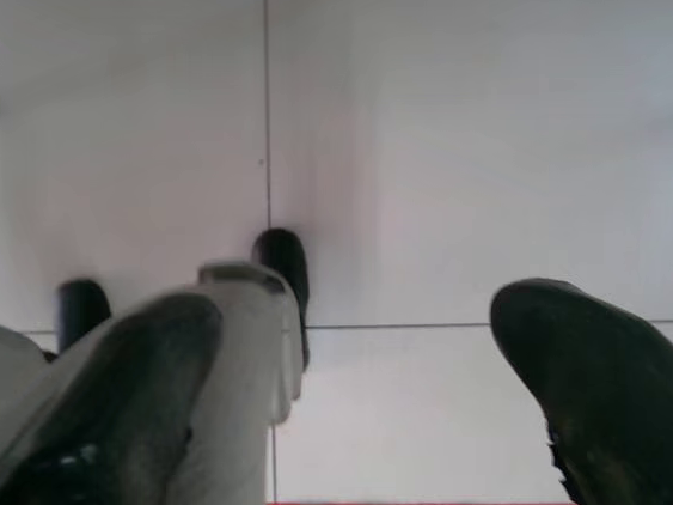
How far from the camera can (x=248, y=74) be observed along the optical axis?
0.62m

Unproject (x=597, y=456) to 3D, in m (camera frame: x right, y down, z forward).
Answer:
(0.039, 0.031, 0.074)

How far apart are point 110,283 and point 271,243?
224 millimetres

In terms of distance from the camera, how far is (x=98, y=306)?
24.25 inches

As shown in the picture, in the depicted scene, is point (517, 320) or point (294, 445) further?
point (294, 445)

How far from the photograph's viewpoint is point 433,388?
2.128ft

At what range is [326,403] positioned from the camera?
647 millimetres

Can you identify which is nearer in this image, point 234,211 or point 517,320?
point 517,320

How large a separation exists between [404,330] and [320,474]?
22.4cm

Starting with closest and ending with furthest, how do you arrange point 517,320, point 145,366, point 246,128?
1. point 145,366
2. point 517,320
3. point 246,128

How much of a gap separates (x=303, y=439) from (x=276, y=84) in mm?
465

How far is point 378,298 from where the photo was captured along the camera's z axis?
0.62m

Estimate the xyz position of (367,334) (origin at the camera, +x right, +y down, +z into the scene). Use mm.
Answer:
(39, 107, 641)

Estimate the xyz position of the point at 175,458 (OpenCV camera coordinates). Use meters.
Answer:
(-0.026, 0.033, 0.077)

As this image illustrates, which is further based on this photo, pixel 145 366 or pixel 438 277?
pixel 438 277

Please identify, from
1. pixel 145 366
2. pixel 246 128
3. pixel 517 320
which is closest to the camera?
pixel 145 366

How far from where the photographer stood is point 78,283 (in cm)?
62.0

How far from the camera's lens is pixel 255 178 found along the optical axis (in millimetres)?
618

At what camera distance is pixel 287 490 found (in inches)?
25.72

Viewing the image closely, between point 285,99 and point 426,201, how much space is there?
22.0cm

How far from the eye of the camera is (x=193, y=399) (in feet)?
0.28
